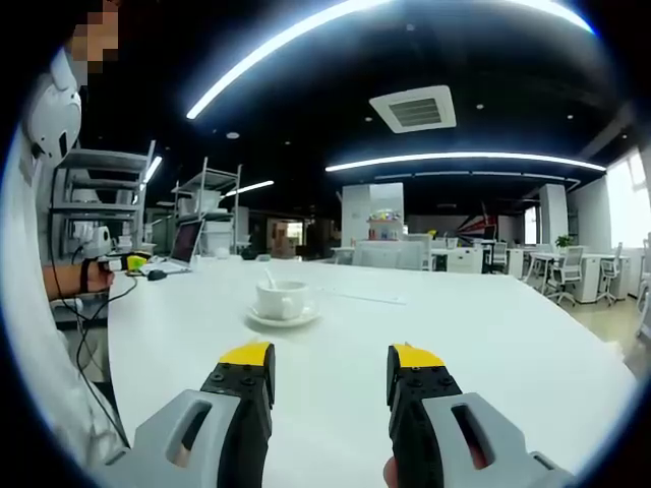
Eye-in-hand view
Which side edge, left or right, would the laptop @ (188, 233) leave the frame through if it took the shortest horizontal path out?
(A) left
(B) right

(A)

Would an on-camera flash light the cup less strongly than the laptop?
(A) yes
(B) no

(B)

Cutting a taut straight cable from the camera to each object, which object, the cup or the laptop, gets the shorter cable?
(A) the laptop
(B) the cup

(B)

